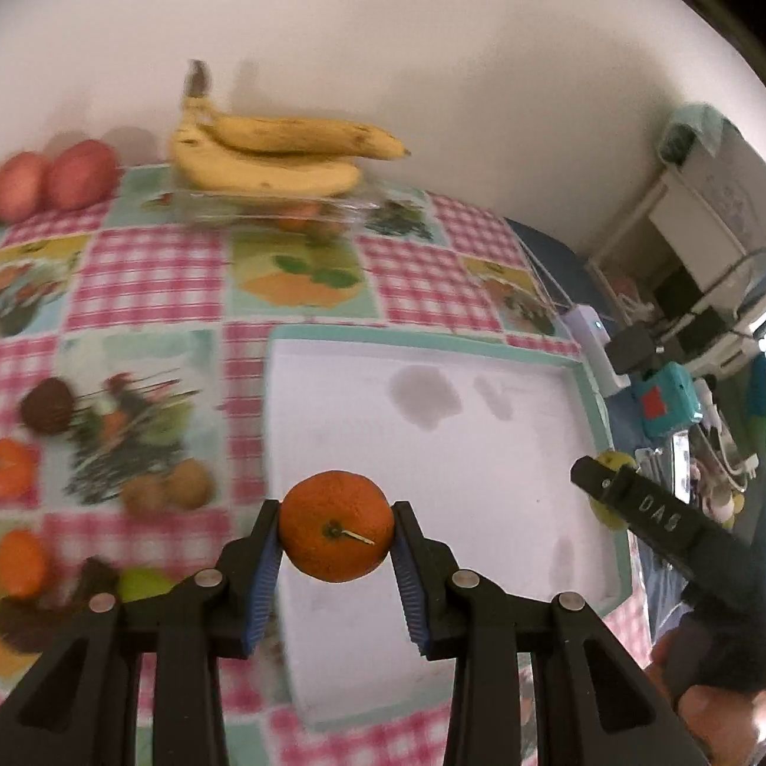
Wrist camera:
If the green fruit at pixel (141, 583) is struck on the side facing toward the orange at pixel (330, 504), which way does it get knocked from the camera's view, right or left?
Left

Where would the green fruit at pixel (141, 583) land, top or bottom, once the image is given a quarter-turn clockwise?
Top

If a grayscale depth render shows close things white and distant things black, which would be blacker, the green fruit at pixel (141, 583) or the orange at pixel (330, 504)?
The green fruit

